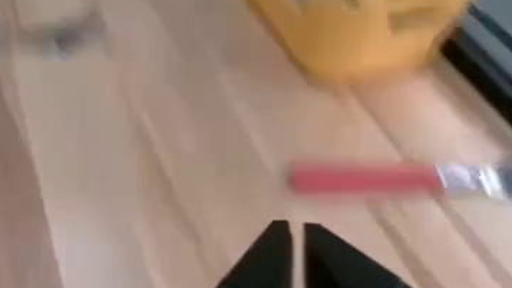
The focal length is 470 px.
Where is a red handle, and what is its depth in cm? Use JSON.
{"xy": [314, 179], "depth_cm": 29.1}
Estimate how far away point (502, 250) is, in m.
0.28
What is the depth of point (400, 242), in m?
0.28
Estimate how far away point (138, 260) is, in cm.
25.4
